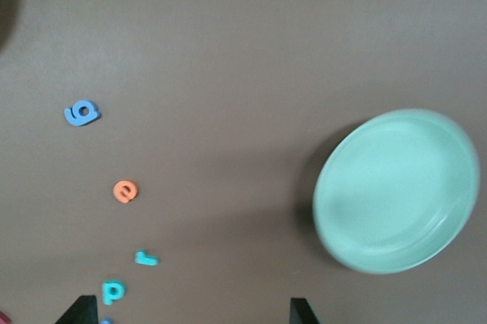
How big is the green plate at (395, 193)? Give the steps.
Physical size ≈ 20.3 cm
Opposite edges: (333, 254), (459, 128)
Apparent size = √((459 - 333)² + (254 - 128)²) = 178 px
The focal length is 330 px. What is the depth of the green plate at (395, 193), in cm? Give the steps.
Distance from the camera = focal length · physical size / apparent size = 330 · 20.3 / 178 = 37.6 cm
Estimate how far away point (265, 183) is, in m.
0.397
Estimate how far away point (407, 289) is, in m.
0.445
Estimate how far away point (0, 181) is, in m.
0.379
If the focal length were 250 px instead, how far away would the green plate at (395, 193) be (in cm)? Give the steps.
Distance from the camera = focal length · physical size / apparent size = 250 · 20.3 / 178 = 28.5 cm
